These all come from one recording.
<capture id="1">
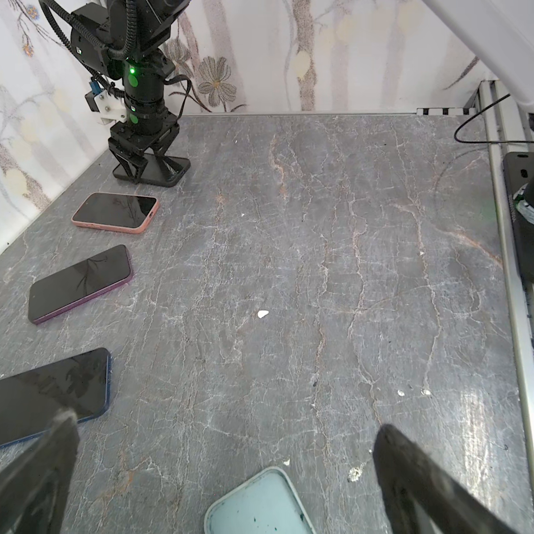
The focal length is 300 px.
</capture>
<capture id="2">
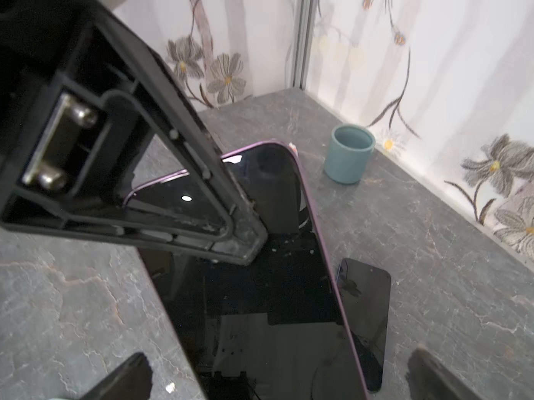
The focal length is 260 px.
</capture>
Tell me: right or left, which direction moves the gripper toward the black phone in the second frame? Right
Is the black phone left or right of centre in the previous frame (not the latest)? Left
